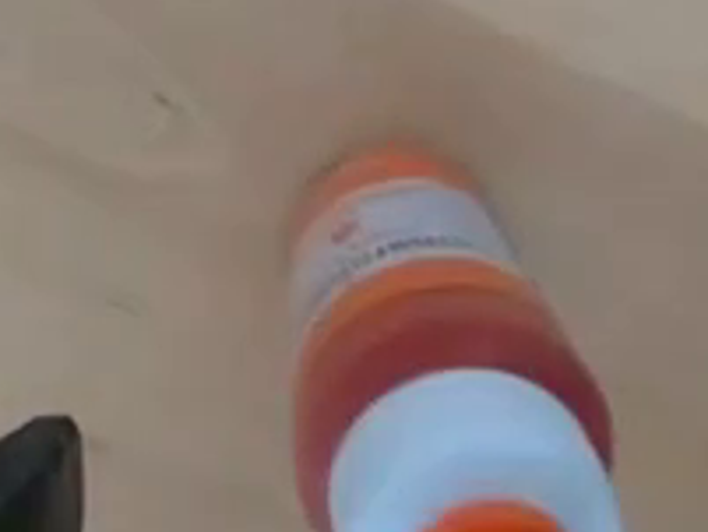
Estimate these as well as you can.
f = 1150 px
Has point (674,93) got more than 44 centimetres of space between it and the camera? True or false?

False.

Estimate, in the real 3D scene, the distance from point (487,399) to point (674,93). [cm] Leave out the unit.

9.8

Need the farther of point (255,40) and point (639,519) from the camera.

point (639,519)

How far from the camera would you say point (487,399) is? [cm] Leave out the unit.

10.8

Point (473,509) and point (597,163): which one is nearer to the camera?

point (473,509)

Please tell me the depth of point (354,61) as seen from the camera. [cm] Leave out the unit.

18.3

